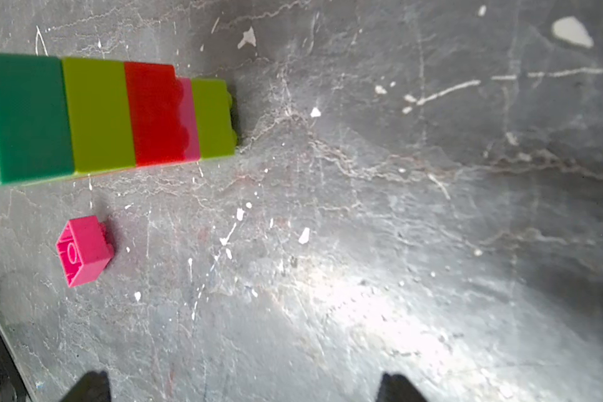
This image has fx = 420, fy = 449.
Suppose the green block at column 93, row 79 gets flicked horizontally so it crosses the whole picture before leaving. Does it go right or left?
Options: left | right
right
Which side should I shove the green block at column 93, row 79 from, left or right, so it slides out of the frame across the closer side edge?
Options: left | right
right
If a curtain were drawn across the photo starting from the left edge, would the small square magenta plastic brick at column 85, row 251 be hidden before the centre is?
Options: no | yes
yes
